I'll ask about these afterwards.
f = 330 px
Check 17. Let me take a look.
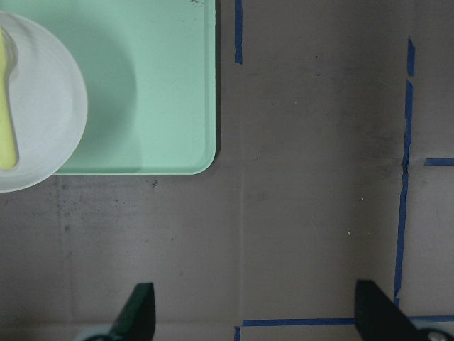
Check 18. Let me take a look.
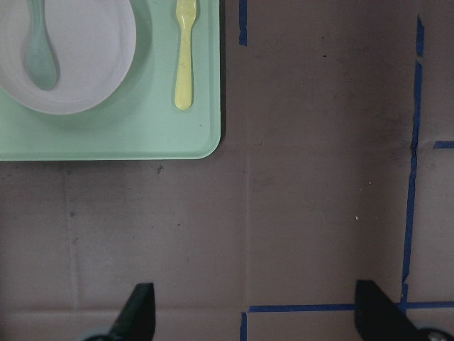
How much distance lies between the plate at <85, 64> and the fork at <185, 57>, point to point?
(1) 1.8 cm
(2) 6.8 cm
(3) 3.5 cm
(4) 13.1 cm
4
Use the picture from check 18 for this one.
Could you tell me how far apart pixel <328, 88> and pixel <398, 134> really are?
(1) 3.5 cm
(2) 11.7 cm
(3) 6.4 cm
2
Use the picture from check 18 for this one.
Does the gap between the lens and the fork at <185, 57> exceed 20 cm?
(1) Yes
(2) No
1
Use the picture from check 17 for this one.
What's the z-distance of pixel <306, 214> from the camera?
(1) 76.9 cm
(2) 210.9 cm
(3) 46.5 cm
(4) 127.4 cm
3
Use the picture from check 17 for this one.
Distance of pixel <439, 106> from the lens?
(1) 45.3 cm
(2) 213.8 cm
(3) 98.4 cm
1
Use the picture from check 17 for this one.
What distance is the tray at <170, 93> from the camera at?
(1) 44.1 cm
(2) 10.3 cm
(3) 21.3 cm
1
